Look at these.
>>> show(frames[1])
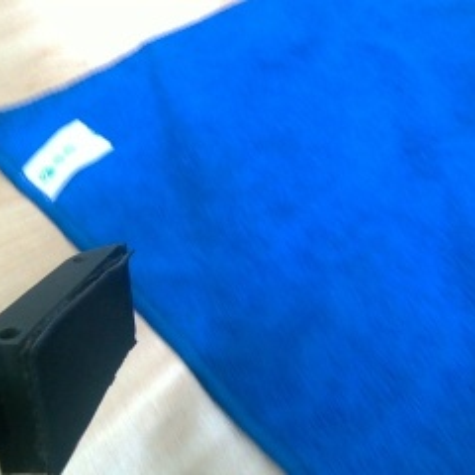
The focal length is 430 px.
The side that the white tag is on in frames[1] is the left.
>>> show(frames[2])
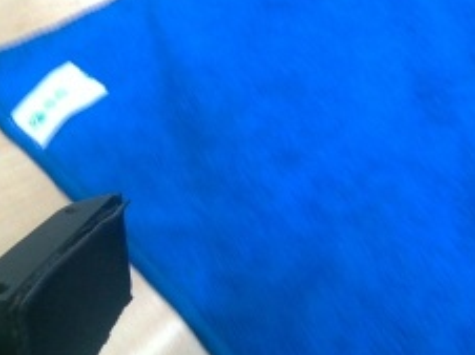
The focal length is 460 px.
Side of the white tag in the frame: left.
